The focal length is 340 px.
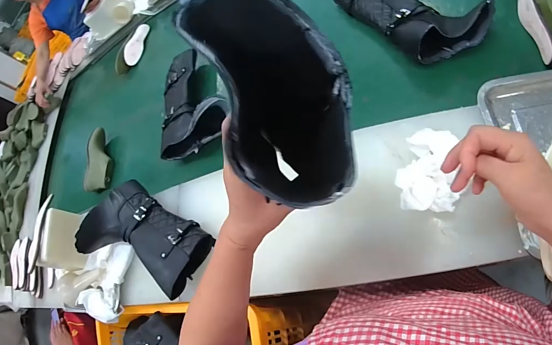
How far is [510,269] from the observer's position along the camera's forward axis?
2.987ft

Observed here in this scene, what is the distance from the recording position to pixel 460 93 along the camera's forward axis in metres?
0.521

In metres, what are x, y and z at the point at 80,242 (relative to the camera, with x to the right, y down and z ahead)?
(-0.446, 0.128, 0.647)

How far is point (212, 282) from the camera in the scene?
1.185ft

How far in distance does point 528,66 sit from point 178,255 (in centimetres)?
73.5

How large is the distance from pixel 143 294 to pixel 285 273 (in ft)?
1.300

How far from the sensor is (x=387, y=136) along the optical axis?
1.654 feet

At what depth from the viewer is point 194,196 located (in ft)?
2.288

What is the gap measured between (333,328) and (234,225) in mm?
147

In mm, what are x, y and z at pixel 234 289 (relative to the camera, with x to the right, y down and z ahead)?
(-51, 129, 364)

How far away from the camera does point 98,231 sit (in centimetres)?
67.2

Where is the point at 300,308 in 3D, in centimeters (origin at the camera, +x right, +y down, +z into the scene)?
(5.2, 32.8, 76.8)

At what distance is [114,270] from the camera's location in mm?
725

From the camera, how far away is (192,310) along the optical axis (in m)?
0.374

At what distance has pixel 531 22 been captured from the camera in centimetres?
46.2
